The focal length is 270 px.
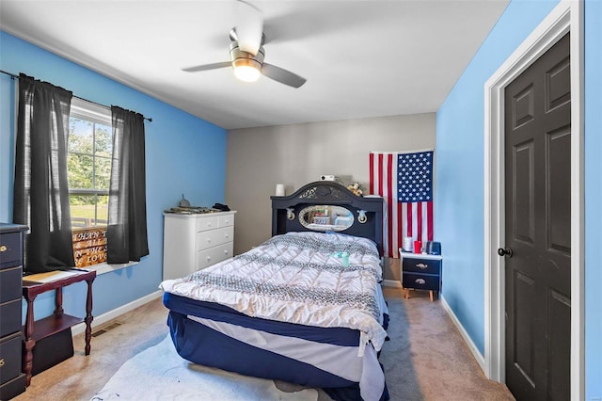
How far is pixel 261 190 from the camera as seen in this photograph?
4.58 meters

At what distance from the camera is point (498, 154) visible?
1.86 m

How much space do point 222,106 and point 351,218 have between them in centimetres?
241

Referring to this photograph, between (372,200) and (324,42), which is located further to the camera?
(372,200)

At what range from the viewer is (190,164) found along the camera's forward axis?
12.9ft

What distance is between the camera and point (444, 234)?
10.8ft

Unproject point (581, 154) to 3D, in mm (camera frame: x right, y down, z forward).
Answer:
(1087, -177, 1028)

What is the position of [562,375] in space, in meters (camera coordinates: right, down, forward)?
(1.25, 0.83, 1.26)

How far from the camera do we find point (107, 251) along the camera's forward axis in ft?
9.01

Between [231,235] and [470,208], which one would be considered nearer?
[470,208]

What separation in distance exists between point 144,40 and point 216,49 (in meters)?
0.54

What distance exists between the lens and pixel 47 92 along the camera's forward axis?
217cm

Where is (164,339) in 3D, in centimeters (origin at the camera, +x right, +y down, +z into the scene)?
(-122, 124, 237)

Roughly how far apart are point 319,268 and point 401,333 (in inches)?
39.8

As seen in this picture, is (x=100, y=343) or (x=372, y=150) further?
(x=372, y=150)

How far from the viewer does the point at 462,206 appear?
2543 mm

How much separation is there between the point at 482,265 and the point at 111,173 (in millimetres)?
3556

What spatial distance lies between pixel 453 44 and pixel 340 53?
89 centimetres

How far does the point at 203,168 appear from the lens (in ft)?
13.8

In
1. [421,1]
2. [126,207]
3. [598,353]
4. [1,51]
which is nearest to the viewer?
[598,353]

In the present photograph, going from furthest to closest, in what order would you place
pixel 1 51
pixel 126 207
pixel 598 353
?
pixel 126 207, pixel 1 51, pixel 598 353

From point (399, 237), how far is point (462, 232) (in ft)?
4.43

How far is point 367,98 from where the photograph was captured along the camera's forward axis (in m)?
3.25
